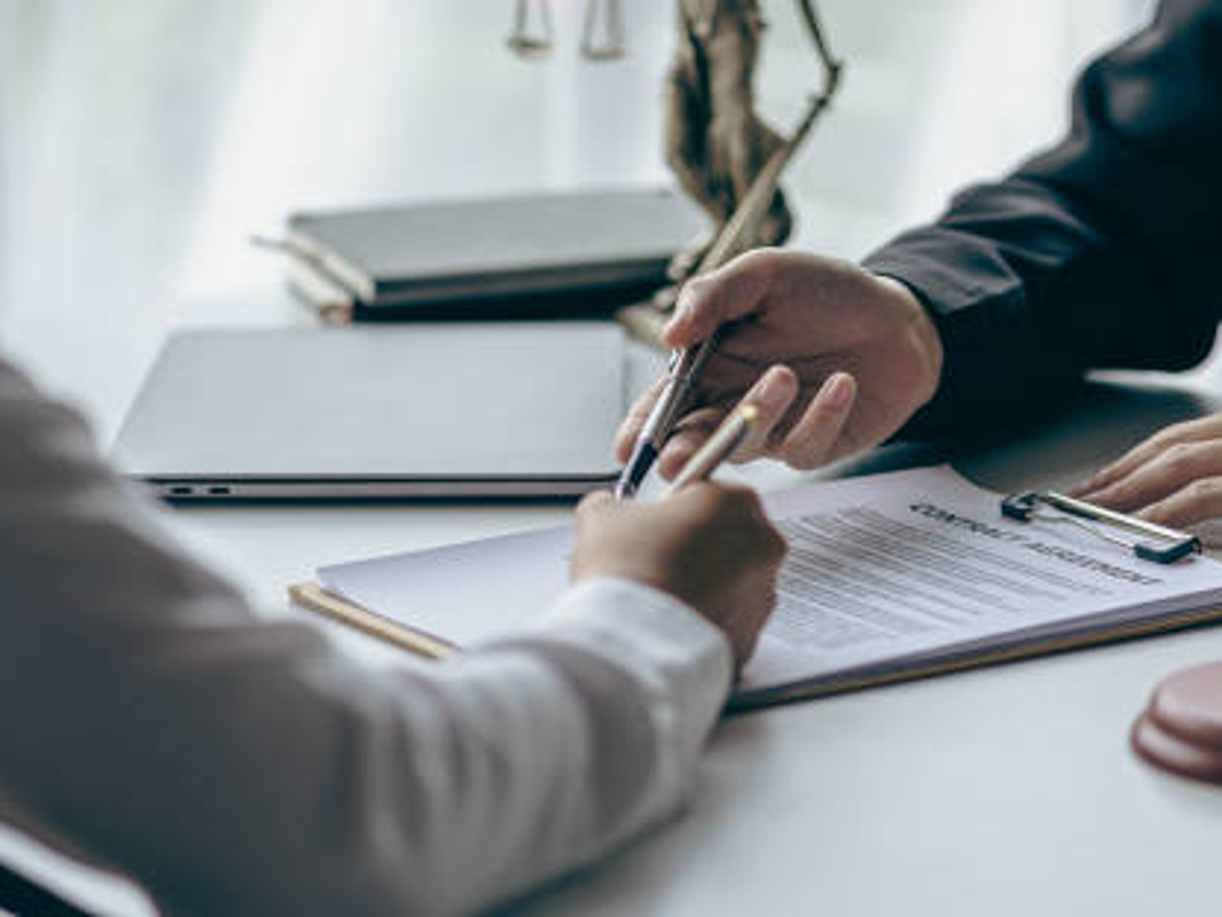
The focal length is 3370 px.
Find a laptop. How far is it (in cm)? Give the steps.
Pixel: (380, 410)
Opposite edges: (121, 427), (627, 398)
Span in pixels = sqrt((627 - 121)^2 + (427 - 398)^2) = 507 px
Physical span ≈ 19.5 cm
Depth = focal length * physical span / span in pixels = 3370 * 19.5 / 507 = 129.6 cm
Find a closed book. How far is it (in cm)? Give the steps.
Pixel: (497, 248)
Opposite edges: (298, 257), (700, 233)
Span in pixels = sqrt((700 - 298)^2 + (257 - 233)^2) = 403 px
Physical span ≈ 18.4 cm
Depth = focal length * physical span / span in pixels = 3370 * 18.4 / 403 = 153.9 cm
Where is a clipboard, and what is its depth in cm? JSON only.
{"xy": [818, 689], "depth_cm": 104.0}
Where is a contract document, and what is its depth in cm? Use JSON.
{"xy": [838, 583], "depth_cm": 111.0}
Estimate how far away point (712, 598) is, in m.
1.016
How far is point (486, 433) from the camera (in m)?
1.275
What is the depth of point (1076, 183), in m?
1.448
